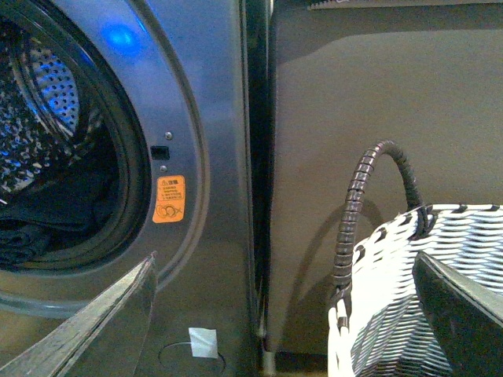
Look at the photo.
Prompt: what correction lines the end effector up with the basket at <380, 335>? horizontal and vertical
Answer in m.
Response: 0.149 to the right; 0.273 down

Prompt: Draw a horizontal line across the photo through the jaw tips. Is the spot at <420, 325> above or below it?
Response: below

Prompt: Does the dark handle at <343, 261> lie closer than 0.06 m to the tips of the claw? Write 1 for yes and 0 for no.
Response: 0

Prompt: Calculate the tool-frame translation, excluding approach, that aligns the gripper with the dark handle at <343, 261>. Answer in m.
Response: 0.051 to the right; 0.069 down

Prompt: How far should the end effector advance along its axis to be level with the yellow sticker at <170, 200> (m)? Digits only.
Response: 0.218

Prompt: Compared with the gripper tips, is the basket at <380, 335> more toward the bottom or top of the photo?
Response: bottom

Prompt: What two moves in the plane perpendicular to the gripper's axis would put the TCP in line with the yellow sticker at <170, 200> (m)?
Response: 0.099 to the left; 0.111 down

